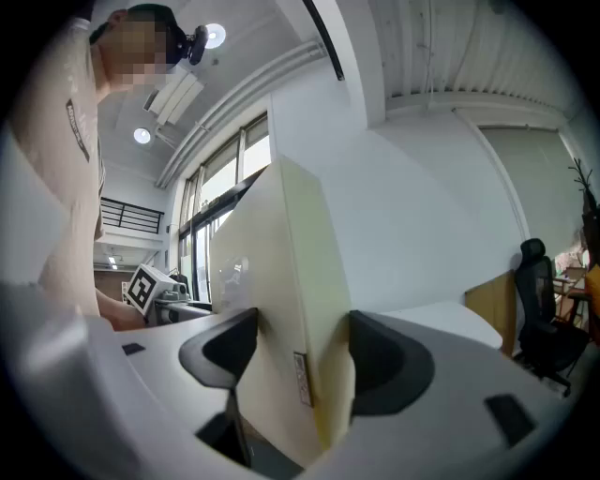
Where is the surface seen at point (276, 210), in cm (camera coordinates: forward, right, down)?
(9.4, -1.7, -2.0)

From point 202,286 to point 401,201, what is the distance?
3.26 meters

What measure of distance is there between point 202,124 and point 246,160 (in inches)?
73.49

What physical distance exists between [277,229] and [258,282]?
1.67 inches

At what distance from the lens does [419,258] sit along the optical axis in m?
0.85

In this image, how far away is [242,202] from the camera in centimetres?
12.3

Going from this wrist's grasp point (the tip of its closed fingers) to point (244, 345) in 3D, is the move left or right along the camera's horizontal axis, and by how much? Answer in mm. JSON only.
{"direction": "left", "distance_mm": 29}

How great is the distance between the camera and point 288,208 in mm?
88

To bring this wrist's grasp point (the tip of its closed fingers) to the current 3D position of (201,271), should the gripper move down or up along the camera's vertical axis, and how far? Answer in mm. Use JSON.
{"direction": "down", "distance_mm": 559}

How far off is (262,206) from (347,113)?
1.95 m

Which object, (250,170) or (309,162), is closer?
(309,162)

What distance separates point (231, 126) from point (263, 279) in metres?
4.01

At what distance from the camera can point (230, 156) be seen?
108.09 inches

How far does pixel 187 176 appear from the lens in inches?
134.74

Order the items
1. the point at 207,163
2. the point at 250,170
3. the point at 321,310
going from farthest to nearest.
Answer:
the point at 207,163 > the point at 250,170 > the point at 321,310

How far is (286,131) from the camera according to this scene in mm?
1630

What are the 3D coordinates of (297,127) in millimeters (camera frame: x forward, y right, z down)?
(1558, -46, -1477)

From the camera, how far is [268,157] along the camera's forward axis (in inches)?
83.66

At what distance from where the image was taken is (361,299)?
0.99 metres

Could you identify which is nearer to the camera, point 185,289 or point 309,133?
point 185,289

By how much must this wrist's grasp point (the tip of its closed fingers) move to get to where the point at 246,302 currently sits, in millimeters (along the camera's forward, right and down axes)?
(2, -39, -1)

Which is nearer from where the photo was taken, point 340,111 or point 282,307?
point 282,307

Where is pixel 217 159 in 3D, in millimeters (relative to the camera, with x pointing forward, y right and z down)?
(2999, -2105, -2035)

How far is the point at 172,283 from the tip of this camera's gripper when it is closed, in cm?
26.1

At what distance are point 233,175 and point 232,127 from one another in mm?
1462

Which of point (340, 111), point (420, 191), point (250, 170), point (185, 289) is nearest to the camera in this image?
point (185, 289)

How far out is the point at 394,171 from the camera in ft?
3.31
